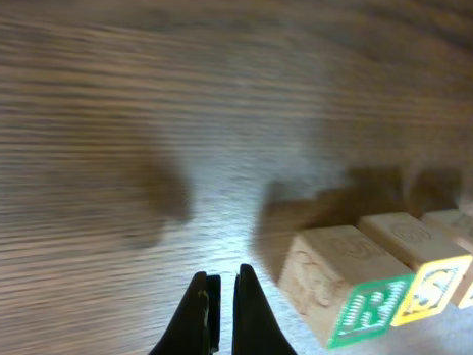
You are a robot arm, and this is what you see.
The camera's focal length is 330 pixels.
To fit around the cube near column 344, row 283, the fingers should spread 1.7 inches.
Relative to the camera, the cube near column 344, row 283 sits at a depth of 4.1 inches.
